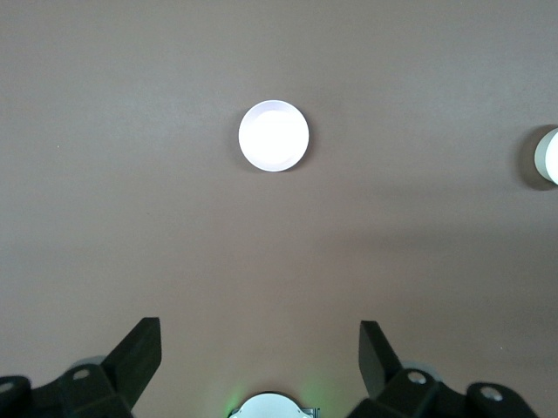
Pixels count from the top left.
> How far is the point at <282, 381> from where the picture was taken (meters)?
0.717 m
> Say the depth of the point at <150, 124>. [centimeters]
62.8 cm
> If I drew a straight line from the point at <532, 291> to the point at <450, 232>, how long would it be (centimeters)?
20.8 cm
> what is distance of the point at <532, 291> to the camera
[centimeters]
66.1 cm
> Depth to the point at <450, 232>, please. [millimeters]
646 mm
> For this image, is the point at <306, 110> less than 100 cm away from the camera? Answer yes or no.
Yes
